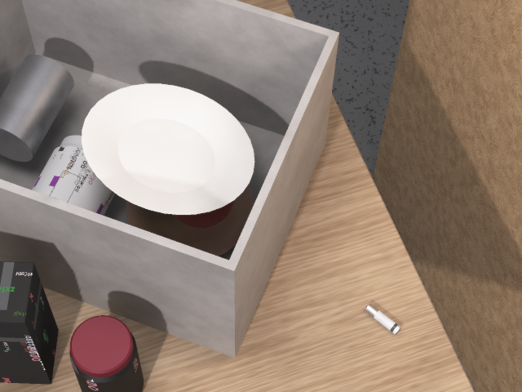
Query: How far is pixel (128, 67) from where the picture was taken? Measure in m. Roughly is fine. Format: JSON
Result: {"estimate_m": 1.3}
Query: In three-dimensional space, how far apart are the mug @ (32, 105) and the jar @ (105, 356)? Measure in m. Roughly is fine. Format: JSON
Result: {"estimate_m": 0.3}
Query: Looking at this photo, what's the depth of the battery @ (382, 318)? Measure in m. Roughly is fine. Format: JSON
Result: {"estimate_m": 1.2}
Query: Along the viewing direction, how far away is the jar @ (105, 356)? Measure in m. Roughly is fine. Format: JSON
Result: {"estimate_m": 1.1}
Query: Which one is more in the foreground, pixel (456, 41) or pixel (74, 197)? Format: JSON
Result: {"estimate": "pixel (74, 197)"}
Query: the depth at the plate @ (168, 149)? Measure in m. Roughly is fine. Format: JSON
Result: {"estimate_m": 1.2}
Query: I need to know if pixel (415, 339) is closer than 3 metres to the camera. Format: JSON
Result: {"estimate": true}
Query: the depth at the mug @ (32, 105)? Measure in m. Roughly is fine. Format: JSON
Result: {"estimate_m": 1.2}
